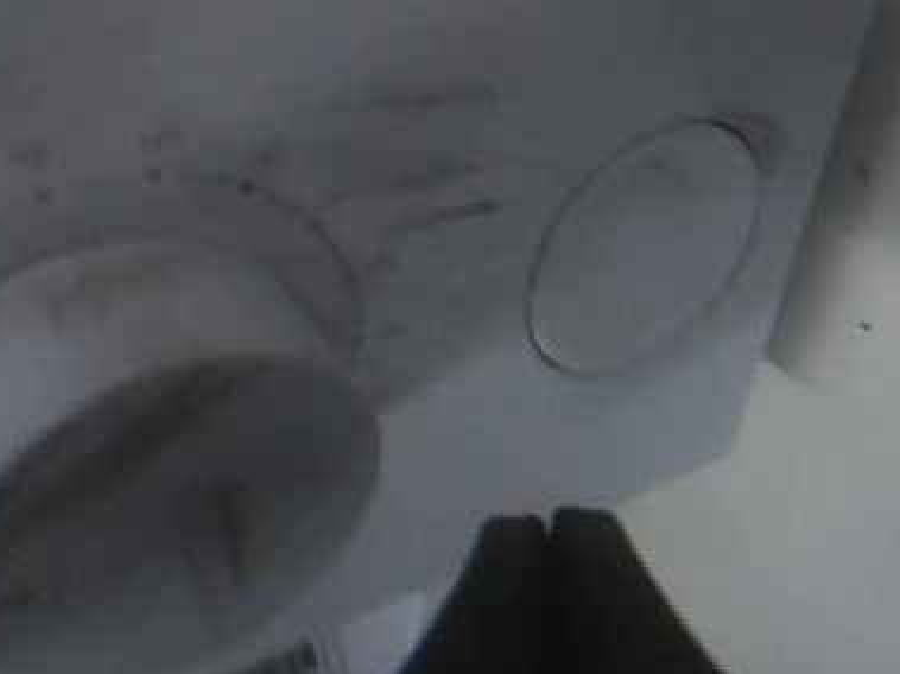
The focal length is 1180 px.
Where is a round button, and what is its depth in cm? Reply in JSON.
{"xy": [649, 238], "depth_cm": 13.7}
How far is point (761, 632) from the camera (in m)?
0.21
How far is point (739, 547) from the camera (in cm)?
21.2
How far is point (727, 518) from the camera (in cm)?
21.3
